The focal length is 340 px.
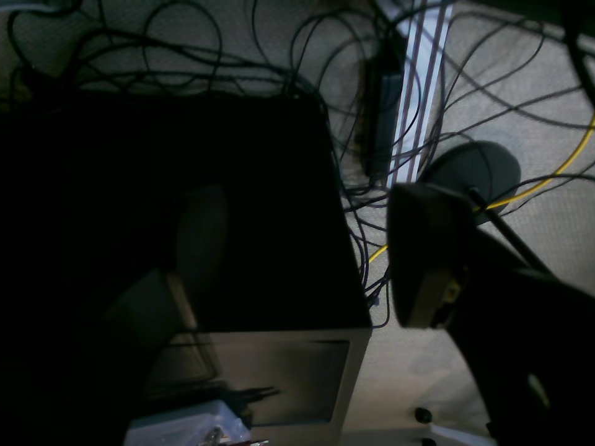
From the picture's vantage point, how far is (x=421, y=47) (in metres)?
0.554

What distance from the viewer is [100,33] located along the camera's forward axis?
57.3 centimetres

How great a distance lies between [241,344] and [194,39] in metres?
0.531

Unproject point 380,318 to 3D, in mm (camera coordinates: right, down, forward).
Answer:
(281, 324, 1120)

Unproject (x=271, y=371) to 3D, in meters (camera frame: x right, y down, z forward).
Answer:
(-0.021, 0.123, 0.278)

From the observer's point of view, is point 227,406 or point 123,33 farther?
point 123,33

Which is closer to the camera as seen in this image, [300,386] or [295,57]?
[300,386]

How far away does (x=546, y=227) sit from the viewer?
0.917m

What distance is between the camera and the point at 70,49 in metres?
0.588

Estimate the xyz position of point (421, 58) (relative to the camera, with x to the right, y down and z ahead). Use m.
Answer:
(0.214, -0.282, 0.568)

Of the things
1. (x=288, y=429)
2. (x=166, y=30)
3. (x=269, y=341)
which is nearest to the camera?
(x=269, y=341)

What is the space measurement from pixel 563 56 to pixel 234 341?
0.778 m

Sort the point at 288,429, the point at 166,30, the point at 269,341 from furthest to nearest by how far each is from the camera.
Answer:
the point at 166,30, the point at 288,429, the point at 269,341

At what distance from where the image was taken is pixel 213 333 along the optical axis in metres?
0.238

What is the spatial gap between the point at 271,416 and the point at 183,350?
0.140m

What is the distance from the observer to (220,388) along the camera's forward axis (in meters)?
0.292

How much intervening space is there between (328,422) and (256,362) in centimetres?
14.5

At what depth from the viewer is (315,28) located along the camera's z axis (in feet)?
1.851

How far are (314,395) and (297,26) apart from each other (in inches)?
21.61

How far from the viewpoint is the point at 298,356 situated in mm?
264

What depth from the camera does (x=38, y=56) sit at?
59.5 cm

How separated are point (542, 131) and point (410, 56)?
15.37 inches

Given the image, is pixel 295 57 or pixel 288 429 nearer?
pixel 288 429
